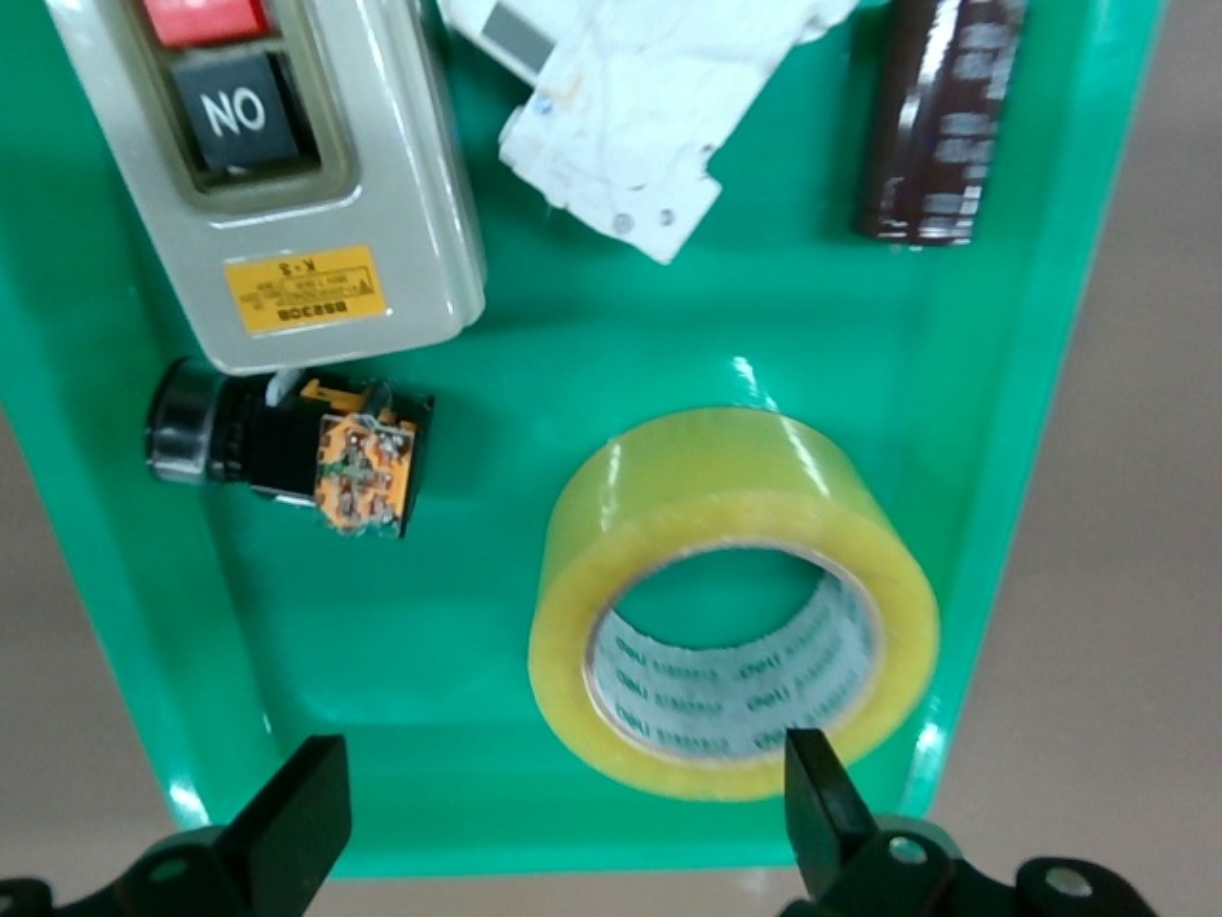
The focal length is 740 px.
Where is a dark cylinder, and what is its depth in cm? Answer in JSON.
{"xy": [944, 113], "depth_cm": 15.9}
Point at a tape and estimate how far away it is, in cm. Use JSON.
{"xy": [736, 602], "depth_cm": 25.4}
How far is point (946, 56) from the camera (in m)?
0.155
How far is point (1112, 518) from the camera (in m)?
0.242
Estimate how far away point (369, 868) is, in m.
0.268
